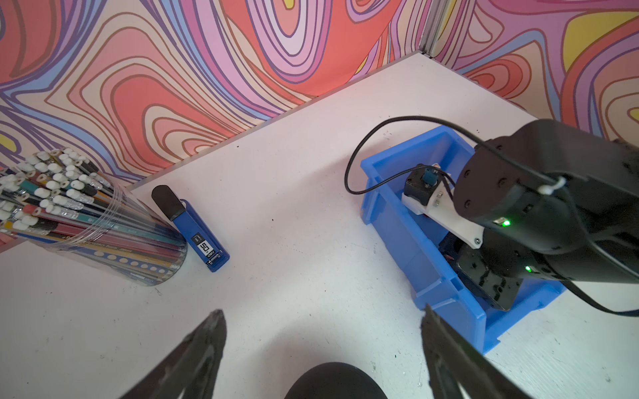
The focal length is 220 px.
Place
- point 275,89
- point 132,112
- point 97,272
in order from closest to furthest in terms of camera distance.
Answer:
point 97,272, point 132,112, point 275,89

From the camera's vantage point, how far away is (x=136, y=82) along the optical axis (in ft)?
1.195

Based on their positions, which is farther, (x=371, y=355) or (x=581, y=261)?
(x=371, y=355)

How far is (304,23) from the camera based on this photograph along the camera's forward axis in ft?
1.511

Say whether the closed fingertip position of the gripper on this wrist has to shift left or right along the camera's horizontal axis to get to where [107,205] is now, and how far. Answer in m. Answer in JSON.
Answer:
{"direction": "left", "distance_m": 0.221}

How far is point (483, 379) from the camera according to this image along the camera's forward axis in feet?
0.202

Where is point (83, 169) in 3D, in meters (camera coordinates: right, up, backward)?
(-0.229, 0.024, -0.215)

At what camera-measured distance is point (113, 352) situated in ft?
0.960

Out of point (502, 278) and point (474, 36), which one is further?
point (474, 36)

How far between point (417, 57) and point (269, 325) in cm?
74.6

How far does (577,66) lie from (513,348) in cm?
56.6

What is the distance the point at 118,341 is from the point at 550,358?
56.0 cm

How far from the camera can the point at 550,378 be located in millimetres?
270

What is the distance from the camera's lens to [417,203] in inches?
10.43

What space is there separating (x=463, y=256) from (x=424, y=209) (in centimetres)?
6.0

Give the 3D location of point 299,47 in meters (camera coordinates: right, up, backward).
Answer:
(-0.048, 0.305, -0.487)

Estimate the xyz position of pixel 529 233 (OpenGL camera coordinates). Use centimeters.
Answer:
(14.3, -2.4, -15.3)

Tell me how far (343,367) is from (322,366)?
0.022 metres

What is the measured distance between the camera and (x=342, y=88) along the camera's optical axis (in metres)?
0.605

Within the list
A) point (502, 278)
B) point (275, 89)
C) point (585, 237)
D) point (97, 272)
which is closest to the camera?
point (585, 237)

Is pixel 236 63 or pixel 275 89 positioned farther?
pixel 275 89

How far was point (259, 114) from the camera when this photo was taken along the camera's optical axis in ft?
1.743

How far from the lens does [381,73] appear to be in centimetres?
61.8

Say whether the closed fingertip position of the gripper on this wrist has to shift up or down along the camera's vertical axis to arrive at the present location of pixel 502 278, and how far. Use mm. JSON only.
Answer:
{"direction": "down", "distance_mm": 33}

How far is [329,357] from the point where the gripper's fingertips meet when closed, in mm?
238

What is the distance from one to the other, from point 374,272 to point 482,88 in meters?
0.545

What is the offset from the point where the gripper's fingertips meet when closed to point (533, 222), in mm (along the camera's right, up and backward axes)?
(140, 34, -52)
